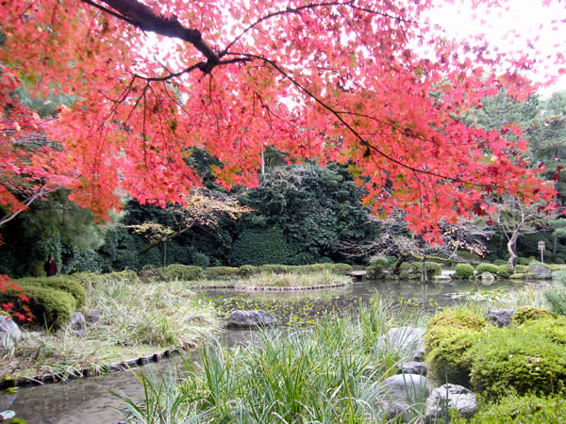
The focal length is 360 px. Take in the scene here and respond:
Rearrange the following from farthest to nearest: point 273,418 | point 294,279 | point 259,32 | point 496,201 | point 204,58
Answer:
point 496,201, point 294,279, point 204,58, point 259,32, point 273,418

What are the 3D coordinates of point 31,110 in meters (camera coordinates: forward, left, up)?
(4.74, 3.28, 1.32)

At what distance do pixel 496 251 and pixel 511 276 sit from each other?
5180 millimetres

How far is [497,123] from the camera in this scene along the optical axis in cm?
1912

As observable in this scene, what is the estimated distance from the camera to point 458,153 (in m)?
2.69

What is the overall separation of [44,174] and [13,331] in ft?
6.82

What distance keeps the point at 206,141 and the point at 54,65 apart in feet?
4.89

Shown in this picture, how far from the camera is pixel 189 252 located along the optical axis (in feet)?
49.2

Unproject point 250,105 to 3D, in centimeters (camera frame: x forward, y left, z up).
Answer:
(363, 33, 107)

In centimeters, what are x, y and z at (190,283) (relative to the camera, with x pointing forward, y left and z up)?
(1232, 315, -242)

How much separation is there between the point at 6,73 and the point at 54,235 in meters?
4.51

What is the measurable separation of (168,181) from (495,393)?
339cm

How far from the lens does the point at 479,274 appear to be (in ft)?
45.6

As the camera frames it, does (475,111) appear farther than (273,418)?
Yes

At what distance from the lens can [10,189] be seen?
5.72 m

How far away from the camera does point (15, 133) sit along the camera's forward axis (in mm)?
4445

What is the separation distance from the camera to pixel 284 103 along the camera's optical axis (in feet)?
13.3

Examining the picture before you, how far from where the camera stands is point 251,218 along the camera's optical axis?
1576cm

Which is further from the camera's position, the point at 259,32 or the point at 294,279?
the point at 294,279

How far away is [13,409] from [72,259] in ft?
24.1

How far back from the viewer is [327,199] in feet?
56.4

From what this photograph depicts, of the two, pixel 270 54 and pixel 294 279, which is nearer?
pixel 270 54

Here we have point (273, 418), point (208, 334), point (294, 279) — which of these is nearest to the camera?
point (273, 418)
